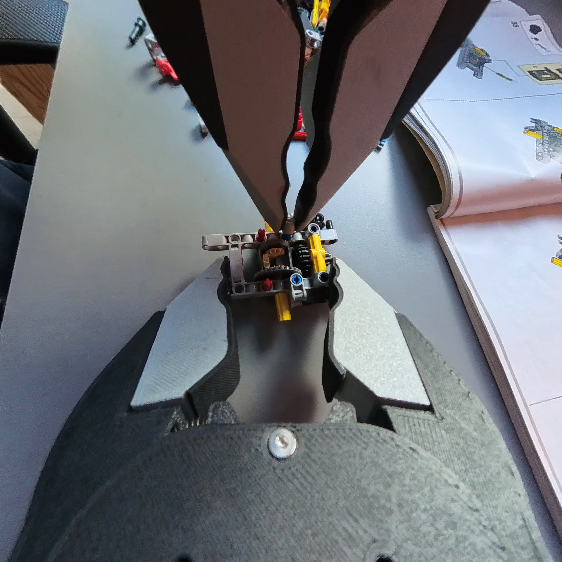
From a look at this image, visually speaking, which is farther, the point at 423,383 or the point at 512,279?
the point at 512,279

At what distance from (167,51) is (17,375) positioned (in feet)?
0.581

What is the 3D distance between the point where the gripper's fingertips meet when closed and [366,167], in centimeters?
11.0

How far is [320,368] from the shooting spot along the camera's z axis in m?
0.143

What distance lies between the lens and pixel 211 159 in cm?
18.2

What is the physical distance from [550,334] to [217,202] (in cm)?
24.0

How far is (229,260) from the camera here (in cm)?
14.0

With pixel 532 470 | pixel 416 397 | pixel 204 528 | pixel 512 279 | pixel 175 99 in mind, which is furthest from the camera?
pixel 175 99

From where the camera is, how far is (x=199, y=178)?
17.6 centimetres

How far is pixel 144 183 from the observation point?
17.2cm

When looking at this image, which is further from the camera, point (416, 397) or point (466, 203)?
point (466, 203)

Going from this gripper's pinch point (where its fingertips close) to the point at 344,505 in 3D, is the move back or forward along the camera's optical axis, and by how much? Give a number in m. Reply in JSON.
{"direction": "back", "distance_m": 0.111}

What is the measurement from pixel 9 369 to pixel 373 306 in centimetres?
19.6

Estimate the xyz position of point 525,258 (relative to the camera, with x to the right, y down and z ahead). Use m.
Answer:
(0.175, -0.016, 0.169)

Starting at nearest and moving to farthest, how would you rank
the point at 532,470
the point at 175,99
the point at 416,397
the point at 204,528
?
the point at 204,528, the point at 416,397, the point at 532,470, the point at 175,99

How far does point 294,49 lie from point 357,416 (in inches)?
4.12

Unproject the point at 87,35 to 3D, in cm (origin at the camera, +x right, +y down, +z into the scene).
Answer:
(-17.1, -21.7, 20.9)

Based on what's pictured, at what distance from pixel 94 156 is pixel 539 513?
1.173ft

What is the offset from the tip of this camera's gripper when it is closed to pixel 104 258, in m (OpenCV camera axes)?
(-0.115, 0.000, 0.001)

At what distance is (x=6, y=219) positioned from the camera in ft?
0.616

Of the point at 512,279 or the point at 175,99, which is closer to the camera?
the point at 512,279

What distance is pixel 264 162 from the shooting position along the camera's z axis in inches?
3.61

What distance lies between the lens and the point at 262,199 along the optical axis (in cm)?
10.8

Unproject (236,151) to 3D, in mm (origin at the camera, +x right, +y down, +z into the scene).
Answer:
(-16, -47, 86)

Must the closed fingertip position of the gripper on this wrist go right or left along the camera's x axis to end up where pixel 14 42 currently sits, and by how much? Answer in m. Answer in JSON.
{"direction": "left", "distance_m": 0.241}

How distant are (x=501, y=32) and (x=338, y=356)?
39.1 centimetres

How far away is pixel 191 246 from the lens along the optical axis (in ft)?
0.526
